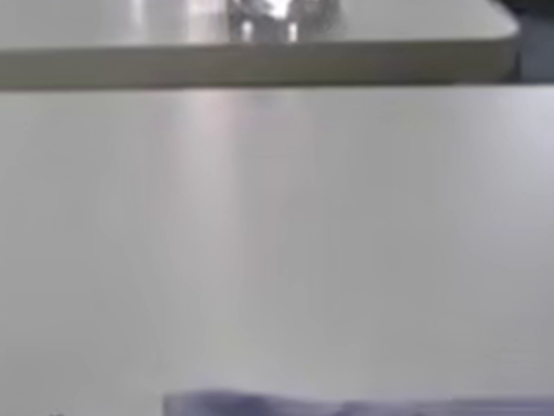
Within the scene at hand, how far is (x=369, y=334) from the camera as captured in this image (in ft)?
0.899

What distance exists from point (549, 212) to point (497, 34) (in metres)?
0.189

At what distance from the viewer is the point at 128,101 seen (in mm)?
411

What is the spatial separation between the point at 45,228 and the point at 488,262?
15.1 centimetres

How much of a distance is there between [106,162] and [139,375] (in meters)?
0.129

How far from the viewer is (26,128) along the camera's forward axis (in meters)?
0.384

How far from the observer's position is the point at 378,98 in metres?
0.425

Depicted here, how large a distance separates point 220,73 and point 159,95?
7.4 cm

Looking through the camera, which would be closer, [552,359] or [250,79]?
[552,359]

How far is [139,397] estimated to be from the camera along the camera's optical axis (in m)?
0.243

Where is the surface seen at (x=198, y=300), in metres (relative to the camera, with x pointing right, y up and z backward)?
(-0.025, -0.029, -0.283)

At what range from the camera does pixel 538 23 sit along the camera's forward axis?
307.2 cm

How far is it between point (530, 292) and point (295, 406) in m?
0.090

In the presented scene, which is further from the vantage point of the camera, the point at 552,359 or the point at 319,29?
the point at 319,29

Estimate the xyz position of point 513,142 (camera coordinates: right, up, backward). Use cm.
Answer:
(9.7, 2.7, -39.3)

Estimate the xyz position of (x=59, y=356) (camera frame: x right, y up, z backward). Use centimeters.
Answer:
(-6.3, -4.2, -25.6)

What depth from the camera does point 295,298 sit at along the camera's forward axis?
0.287m

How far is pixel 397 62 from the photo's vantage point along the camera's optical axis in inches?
19.61

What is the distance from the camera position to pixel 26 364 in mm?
252

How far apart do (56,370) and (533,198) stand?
19.1cm
